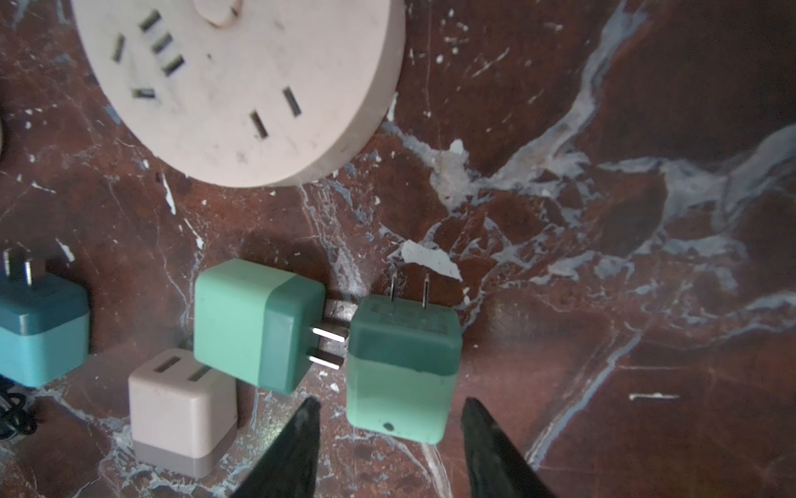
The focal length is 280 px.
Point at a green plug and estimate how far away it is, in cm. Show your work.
Position in the image: (404, 343)
Edges: (348, 347), (458, 364)
Span in pixels = √((458 − 348)² + (364 − 347)²) = 111 px
True span ≈ 4.0 cm
Depth = focal length × true span / span in pixels = 280 × 4.0 / 111 = 10.1 cm
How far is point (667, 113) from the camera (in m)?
0.09
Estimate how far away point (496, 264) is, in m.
0.11
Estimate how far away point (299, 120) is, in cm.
8.5
